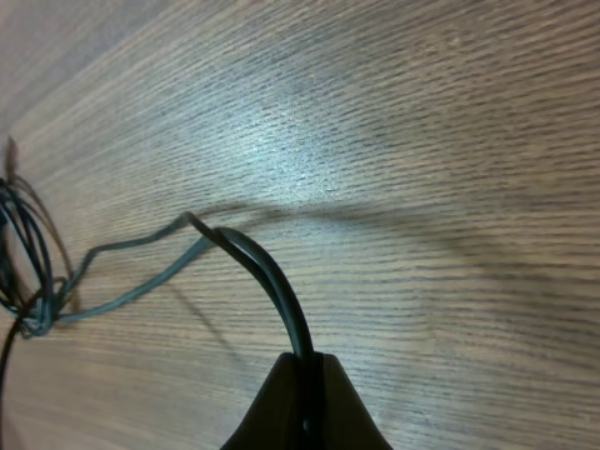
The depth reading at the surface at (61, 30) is 20.9cm.
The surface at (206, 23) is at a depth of 15.4cm.
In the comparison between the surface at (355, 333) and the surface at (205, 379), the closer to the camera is the surface at (355, 333).
